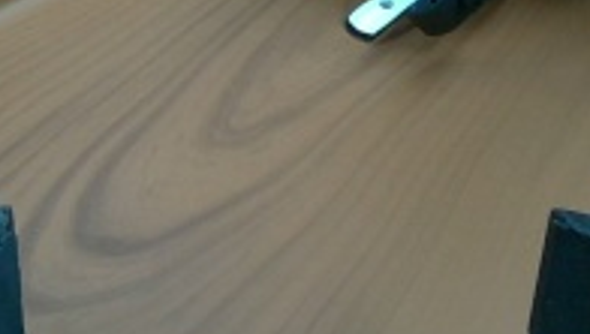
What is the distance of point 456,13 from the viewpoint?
28.4cm

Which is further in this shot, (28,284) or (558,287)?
(28,284)

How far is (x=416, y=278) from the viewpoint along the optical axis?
221mm

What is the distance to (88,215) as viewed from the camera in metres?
0.210

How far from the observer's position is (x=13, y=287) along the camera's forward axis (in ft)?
0.296

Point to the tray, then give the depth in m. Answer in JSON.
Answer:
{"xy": [185, 215], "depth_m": 0.218}

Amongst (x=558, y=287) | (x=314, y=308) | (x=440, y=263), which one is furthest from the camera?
(x=440, y=263)

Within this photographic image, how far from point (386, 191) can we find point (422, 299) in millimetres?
46

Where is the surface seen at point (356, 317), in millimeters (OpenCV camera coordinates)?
(19, 47, 206)

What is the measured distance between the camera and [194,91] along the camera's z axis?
26.1 centimetres

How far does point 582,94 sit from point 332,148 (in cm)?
13.0

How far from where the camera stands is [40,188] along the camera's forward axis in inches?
8.38

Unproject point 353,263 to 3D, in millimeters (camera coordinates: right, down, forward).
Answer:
(19, 32, 220)

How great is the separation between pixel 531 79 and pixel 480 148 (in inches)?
2.36

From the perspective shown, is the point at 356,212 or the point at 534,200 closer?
the point at 356,212

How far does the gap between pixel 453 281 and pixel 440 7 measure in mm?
118

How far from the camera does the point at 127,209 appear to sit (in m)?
0.215

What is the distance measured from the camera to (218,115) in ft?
0.834
